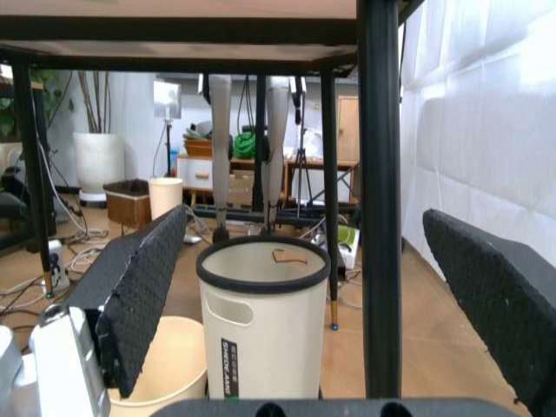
[request] farther from camera: pixel (457, 16) than pixel (17, 182)? Answer yes or no.
[reply] no
[request] How far back from the lens is pixel (427, 74)?
[reply] 1.60m
[request] Need the closer of pixel (180, 188) and pixel (124, 147) to the camera.
[reply] pixel (180, 188)
